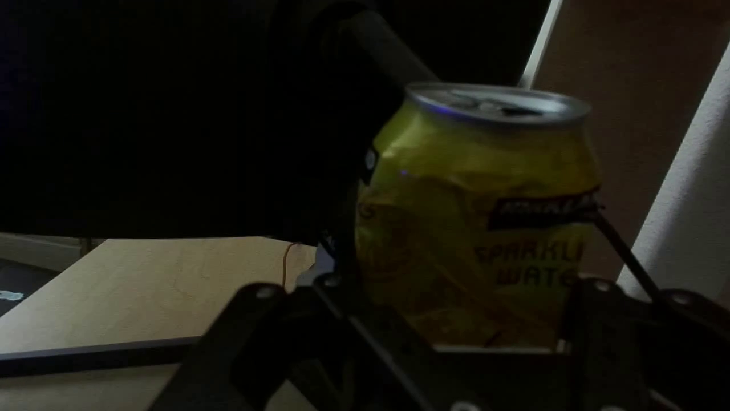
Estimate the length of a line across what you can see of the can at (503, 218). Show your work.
Physical span: about 6.7 cm
Edges: (357, 202), (590, 229)
Apparent span = sqrt((590 - 357)^2 + (229 - 202)^2) = 235 px
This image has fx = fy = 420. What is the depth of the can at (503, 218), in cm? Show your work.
Distance from the camera = focal length * physical span / apparent span = 420 * 6.7 / 235 = 12.0 cm
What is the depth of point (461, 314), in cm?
13.4
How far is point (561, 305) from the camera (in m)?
0.129
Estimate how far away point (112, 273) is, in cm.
55.2
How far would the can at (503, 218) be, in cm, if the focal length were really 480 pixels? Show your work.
Distance from the camera = focal length * physical span / apparent span = 480 * 6.7 / 235 = 13.7 cm
